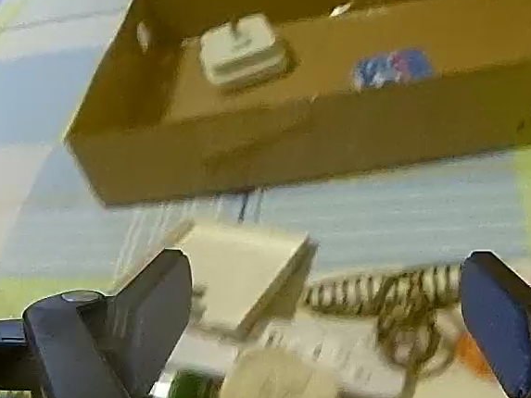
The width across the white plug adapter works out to 6.6 cm.
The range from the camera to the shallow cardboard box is 42.0 cm.
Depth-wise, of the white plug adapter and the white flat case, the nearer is the white flat case.
